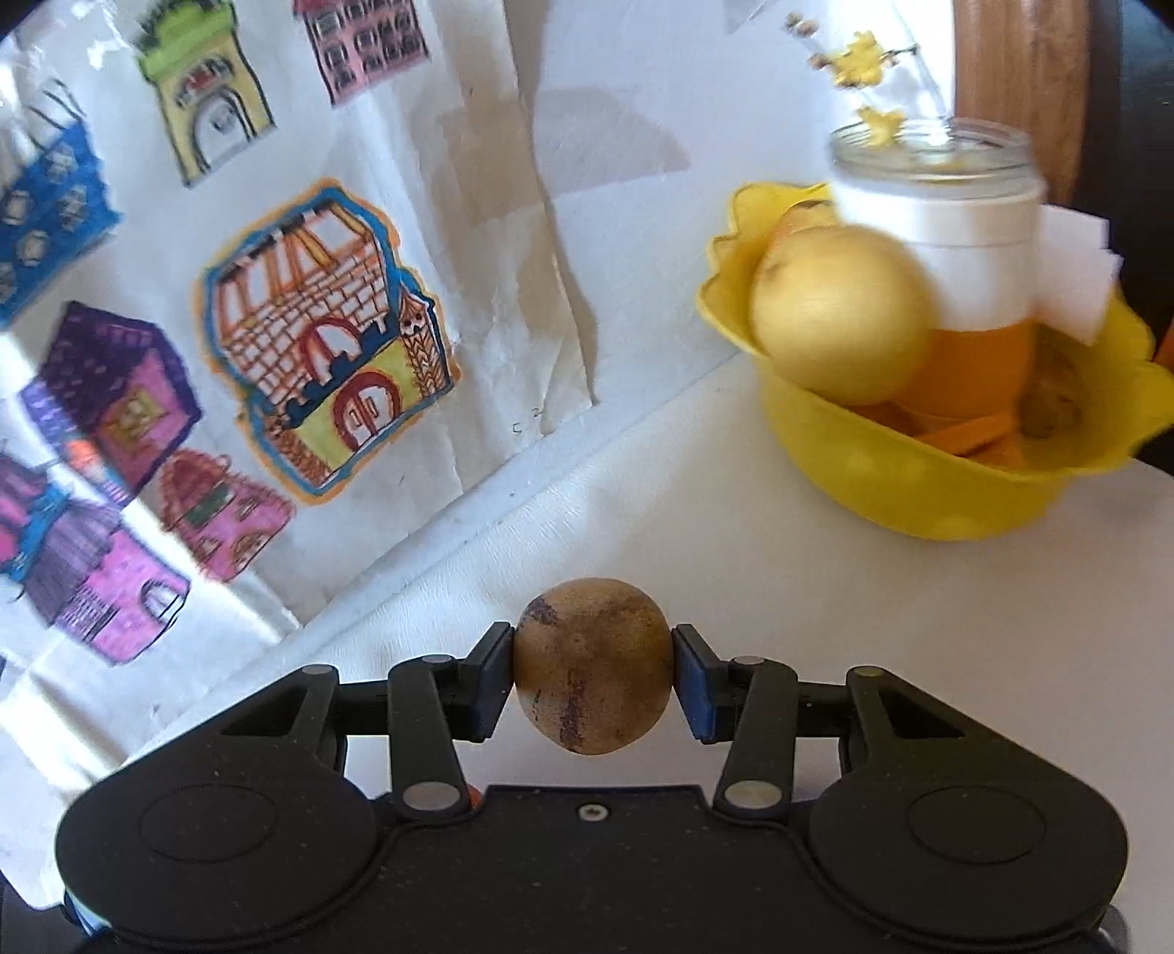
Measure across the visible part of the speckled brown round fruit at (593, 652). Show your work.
Actual size ≈ 4.5 cm
Edges: (593, 577), (593, 756)
Apparent size = 756 - 577 = 179 px
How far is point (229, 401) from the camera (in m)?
0.16
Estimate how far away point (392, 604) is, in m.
0.26
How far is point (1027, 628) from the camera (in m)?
0.18
